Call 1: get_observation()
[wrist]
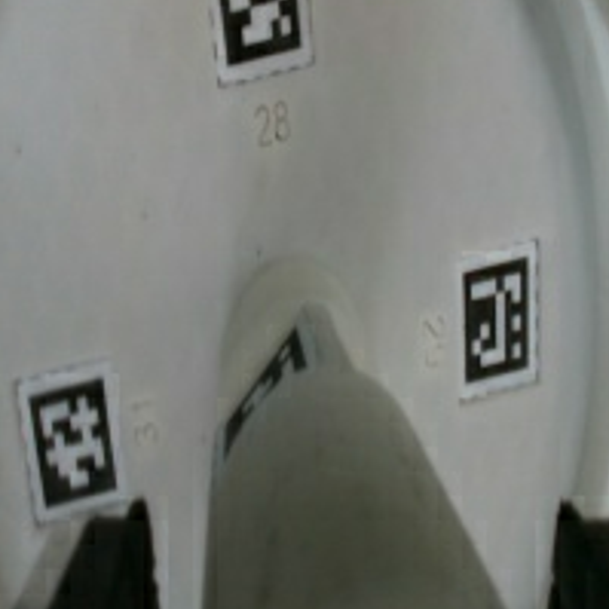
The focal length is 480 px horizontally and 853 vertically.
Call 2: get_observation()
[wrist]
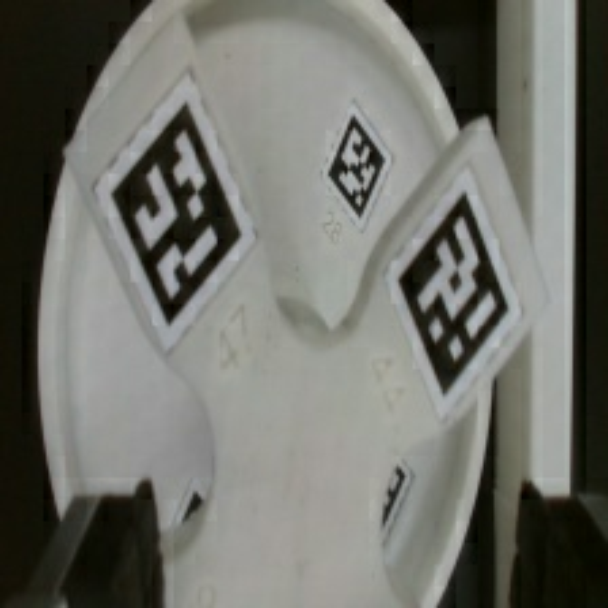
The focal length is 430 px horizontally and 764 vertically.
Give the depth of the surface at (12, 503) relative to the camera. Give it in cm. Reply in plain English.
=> Roughly 19.8 centimeters from the viewpoint.
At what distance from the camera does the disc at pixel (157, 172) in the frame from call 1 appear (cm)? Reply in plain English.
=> Roughly 12.7 centimeters from the viewpoint.
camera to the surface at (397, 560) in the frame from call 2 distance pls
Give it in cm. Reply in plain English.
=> It's about 22.0 centimeters away.
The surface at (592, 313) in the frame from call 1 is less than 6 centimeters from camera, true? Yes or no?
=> No.
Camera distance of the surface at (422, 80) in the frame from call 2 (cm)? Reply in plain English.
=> I'd say 19.6 centimeters.
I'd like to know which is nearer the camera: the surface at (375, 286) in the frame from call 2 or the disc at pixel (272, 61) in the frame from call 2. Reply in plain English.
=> The surface at (375, 286) in the frame from call 2 is in front.
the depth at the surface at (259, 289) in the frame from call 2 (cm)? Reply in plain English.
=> About 9.6 centimeters from the camera.
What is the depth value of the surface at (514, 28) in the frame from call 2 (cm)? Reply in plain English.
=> Estimated at 19.6 centimeters.
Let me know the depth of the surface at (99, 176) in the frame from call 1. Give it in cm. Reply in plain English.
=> About 12.6 centimeters from the camera.
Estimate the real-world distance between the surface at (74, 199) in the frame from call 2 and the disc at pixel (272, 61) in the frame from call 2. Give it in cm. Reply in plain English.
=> approx 9.2 centimeters
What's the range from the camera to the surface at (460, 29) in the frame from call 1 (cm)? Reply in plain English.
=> It's roughly 12.9 centimeters from the lens.
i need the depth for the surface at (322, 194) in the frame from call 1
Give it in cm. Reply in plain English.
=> About 13.2 centimeters.
